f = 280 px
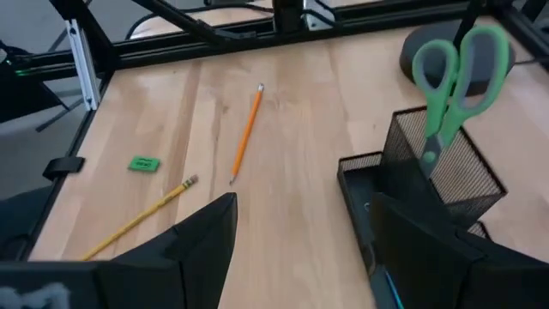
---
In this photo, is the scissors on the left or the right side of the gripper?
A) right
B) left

A) right

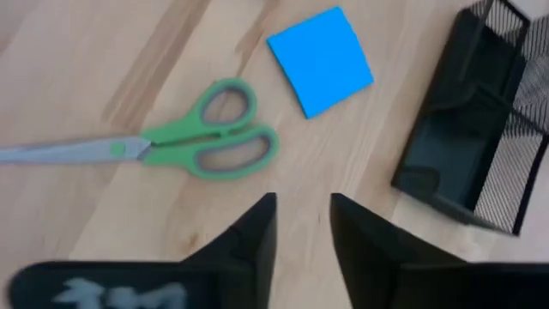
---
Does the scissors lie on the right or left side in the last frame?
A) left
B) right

A) left

